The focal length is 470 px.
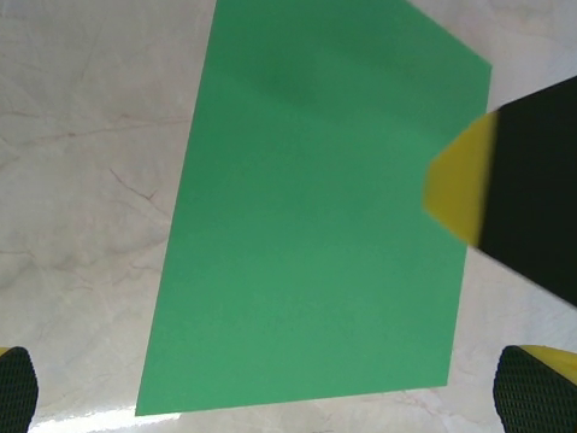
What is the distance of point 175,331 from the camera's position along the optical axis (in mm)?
160

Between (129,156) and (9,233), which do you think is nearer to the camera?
(9,233)

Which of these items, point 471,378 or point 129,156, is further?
point 471,378

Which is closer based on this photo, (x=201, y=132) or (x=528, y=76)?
(x=201, y=132)

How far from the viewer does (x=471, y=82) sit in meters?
0.274

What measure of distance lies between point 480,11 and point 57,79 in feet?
0.802

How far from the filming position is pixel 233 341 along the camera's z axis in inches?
6.96

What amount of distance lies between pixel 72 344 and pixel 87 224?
36mm

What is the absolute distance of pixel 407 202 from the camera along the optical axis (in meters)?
0.241

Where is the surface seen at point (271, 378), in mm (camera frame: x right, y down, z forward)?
(-7, 64, 191)

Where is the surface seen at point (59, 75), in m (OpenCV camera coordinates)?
(-0.065, -0.040, 0.129)

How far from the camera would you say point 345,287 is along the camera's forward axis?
0.215 metres

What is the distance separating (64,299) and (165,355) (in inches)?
1.59

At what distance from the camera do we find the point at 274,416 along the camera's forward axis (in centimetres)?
19.3

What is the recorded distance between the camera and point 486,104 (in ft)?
0.941

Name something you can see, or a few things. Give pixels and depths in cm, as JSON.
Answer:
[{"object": "sheet", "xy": [315, 227], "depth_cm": 20.0}]

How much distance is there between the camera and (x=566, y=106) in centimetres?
10.9
